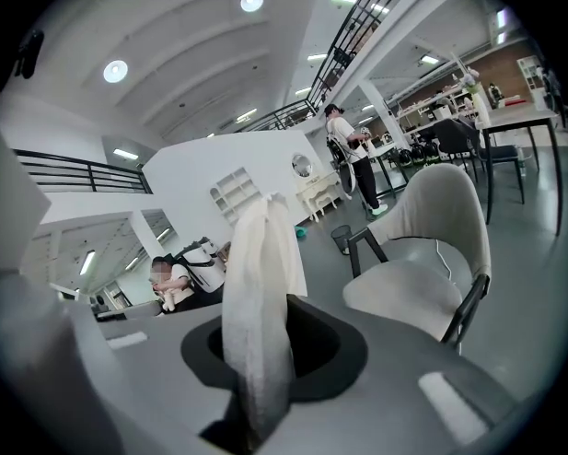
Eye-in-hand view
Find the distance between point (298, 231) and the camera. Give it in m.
Roughly 2.84 meters

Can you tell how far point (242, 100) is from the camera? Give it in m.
Roughly 4.92 meters

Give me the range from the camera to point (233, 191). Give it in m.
Roughly 2.89 meters

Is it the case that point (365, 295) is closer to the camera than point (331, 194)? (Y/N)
Y

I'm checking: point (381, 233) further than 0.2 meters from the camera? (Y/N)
Y

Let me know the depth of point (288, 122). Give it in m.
Roughly 4.71 meters

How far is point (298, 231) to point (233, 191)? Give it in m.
Roughly 1.66 meters

